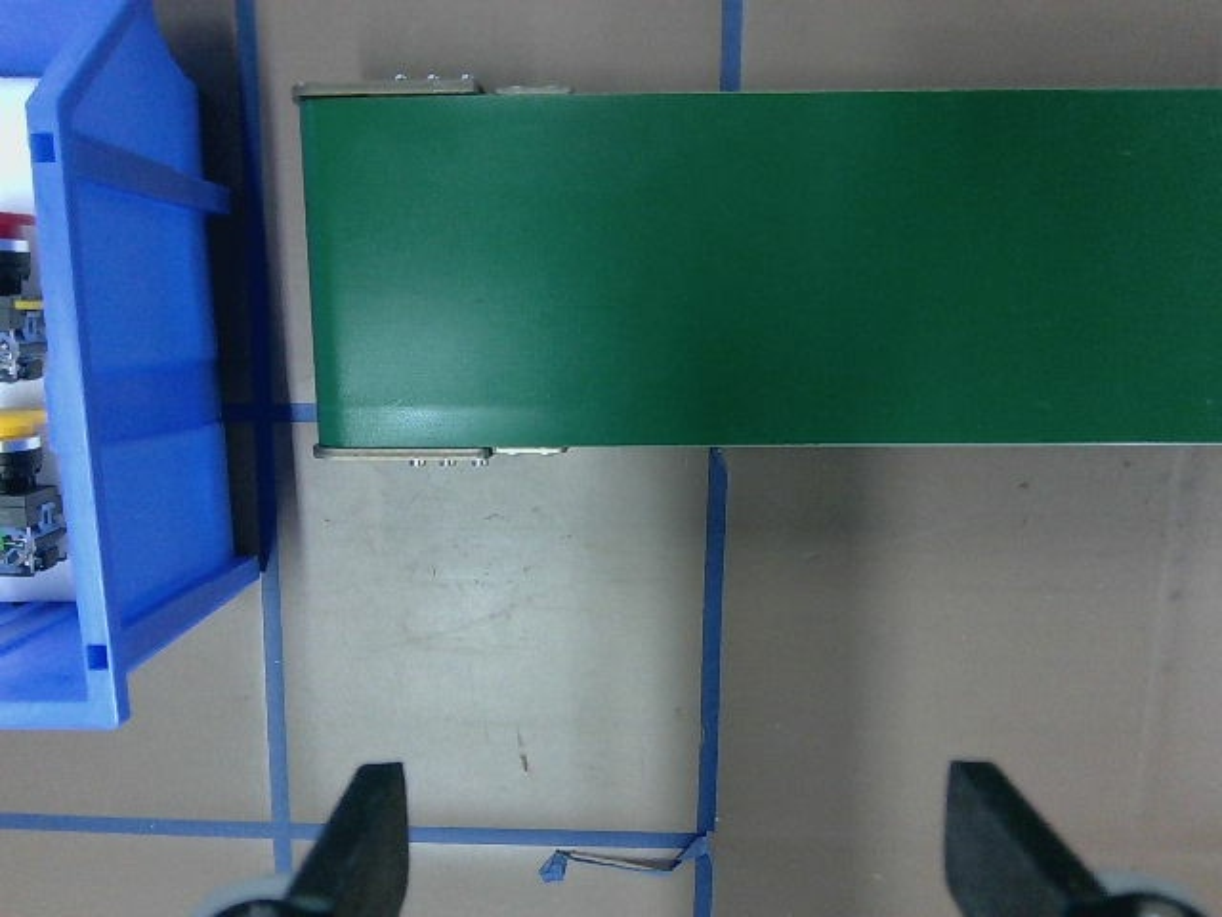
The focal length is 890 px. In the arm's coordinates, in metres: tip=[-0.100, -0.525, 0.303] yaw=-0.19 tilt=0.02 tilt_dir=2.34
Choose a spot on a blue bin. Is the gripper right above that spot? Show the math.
Blue bin: pixel (125, 201)
Spot straight below the gripper: (653, 510)
Gap right in the image ≈ -0.219 m
Gap up in the image ≈ 0.147 m
Image right, in the arm's axes = (cos(yaw), sin(yaw)) = (cos(-0.19), sin(-0.19)) = (0.982, -0.189)
Image up, in the arm's axes = (-sin(yaw), cos(yaw)) = (0.189, 0.982)
Move = gap right · image right + gap up · image up = -0.219 · (0.982, -0.189) + 0.147 · (0.189, 0.982) = (-0.187, 0.186) m
New position = tip + move = (-0.100, -0.525) + (-0.187, 0.186) = (-0.287, -0.339) m
Length of the move = √((-0.187)² + 0.186²) = 0.264 m
Lined up (within 0.02 m)? 0.264 ≥ 0.02, so no
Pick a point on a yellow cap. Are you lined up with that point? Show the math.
Yellow cap: pixel (20, 421)
Spot straight below the gripper: (653, 510)
Gap right in the image ≈ -0.300 m
Gap up in the image ≈ 0.055 m
Image right, in the arm's axes = (cos(yaw), sin(yaw)) = (cos(-0.19), sin(-0.19)) = (0.982, -0.189)
Image up, in the arm's axes = (-sin(yaw), cos(yaw)) = (0.189, 0.982)
Move = gap right · image right + gap up · image up = -0.300 · (0.982, -0.189) + 0.055 · (0.189, 0.982) = (-0.284, 0.111) m
New position = tip + move = (-0.100, -0.525) + (-0.284, 0.111) = (-0.384, -0.414) m
Length of the move = √((-0.284)² + 0.111²) = 0.305 m
Lined up (within 0.02 m)? 0.305 ≥ 0.02, so no
